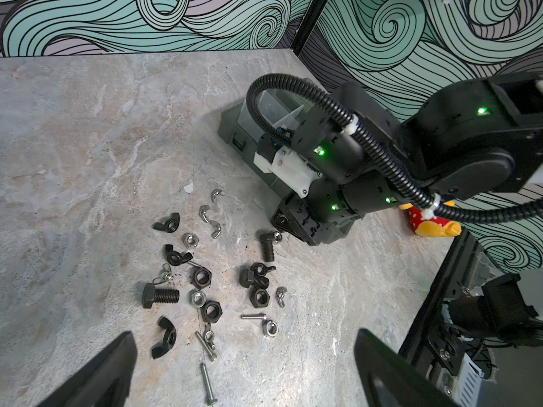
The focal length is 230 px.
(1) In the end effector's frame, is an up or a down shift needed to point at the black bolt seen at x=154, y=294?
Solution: down
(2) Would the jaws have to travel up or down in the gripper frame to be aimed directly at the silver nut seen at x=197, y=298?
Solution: down
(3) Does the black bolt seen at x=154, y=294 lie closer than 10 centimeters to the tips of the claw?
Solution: no
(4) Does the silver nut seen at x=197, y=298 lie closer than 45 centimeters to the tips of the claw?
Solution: yes
